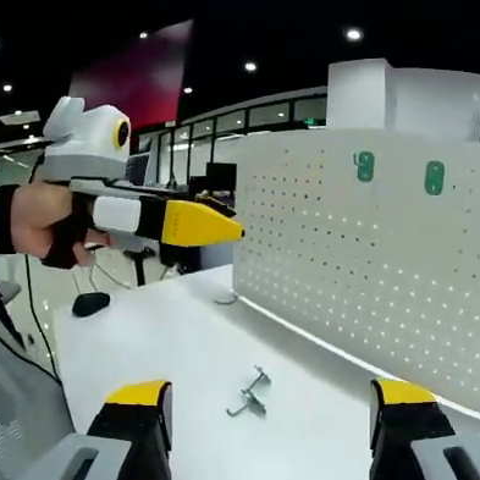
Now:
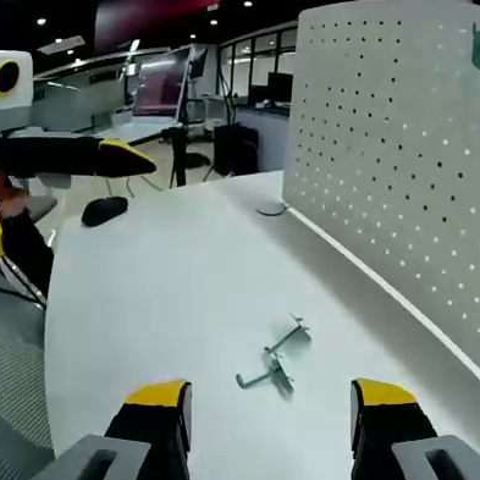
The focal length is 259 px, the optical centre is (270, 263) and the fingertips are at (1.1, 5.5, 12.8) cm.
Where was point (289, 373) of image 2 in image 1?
[261, 403]
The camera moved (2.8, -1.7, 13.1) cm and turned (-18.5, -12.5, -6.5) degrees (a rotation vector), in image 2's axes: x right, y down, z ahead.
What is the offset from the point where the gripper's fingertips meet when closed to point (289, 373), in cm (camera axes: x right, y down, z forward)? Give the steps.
Same point in image 1: (261, 403)
Lens distortion: too large to triangulate
Estimated depth ≈ 22.2 cm
Right of the camera ≈ 1.8 cm
Down from the camera ≈ 10.1 cm
Offset = (right, down, depth) − fingertips = (1.8, 10.1, 22.2) − (1.1, 5.5, 12.8) = (0.7, 4.6, 9.4) cm
If I closed now, would that point be between the fingertips? no
